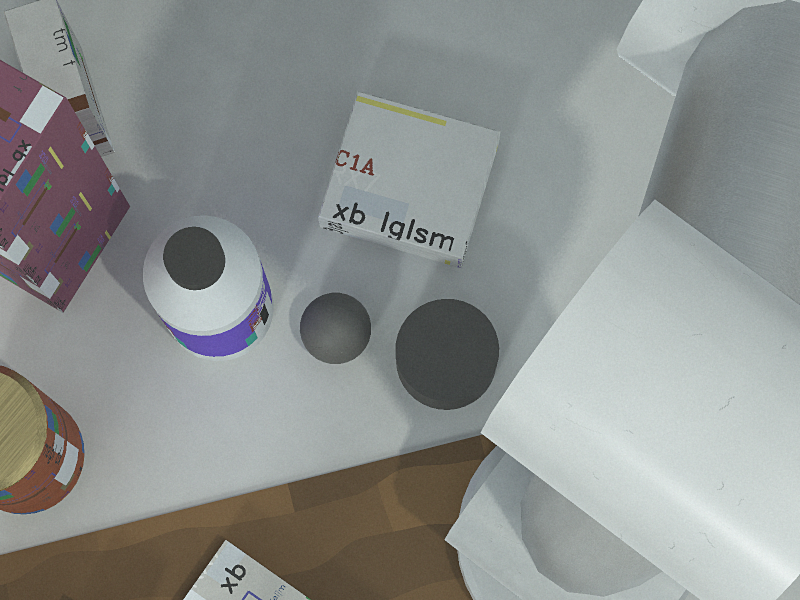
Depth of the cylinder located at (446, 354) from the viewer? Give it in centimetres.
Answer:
Around 107.8 centimetres
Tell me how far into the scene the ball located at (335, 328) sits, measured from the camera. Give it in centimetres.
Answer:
Around 107.5 centimetres
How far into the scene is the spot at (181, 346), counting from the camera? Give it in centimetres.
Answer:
Around 111.4 centimetres
